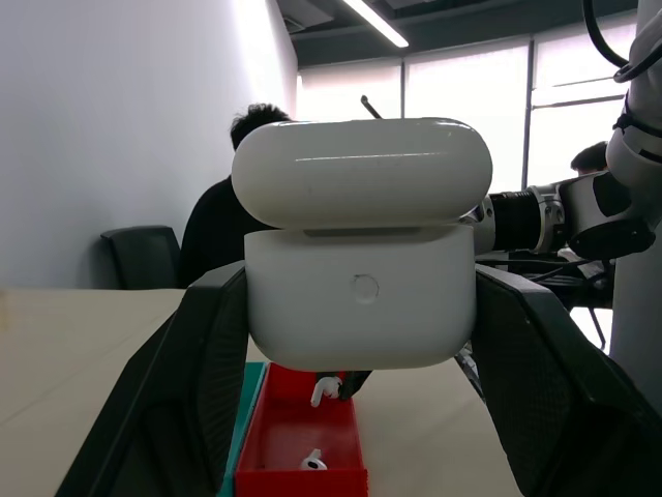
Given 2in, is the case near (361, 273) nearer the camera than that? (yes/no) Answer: No
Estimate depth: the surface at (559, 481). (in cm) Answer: 6.4cm
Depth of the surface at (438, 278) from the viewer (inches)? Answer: 3.4in
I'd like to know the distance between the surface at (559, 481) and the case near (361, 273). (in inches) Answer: 1.9in
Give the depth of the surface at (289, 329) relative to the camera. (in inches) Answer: 3.5in
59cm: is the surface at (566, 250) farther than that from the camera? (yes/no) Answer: No
